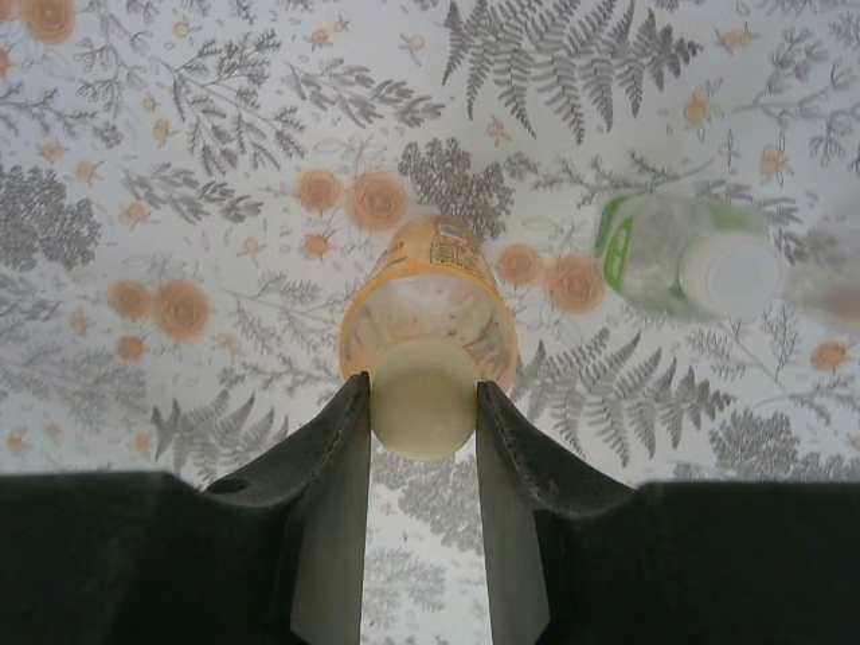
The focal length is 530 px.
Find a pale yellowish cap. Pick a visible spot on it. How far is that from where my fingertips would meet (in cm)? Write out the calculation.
Where the fingertips would meet: at (426, 388), depth: about 14.9 cm
Pale yellowish cap: at (425, 376), depth: about 14.1 cm
Ahead = object depth - fingertip depth = 14.1 - 14.9 = -0.8 cm
Right of the fingertips: about 0.0 cm
Down from the fingertips: about -0.4 cm
Straight-line distance = sqrt(ahead^2 + right^2 + down^2) = sqrt((-0.8)^2 + 0.0^2 + (-0.4)^2) = 0.9 cm
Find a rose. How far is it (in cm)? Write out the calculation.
Position in the image: (378, 195)
Edge pixels: (349, 193), (405, 211)
Span in pixels = sqrt((405 - 349)^2 + (211 - 193)^2) = 59 px
True span: about 4.1 cm
Depth = focal length * true span / span in pixels = 530 * 4.1 / 59 = 36.8 cm
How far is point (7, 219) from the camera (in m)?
0.400
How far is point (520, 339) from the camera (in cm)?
37.3
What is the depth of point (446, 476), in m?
0.404
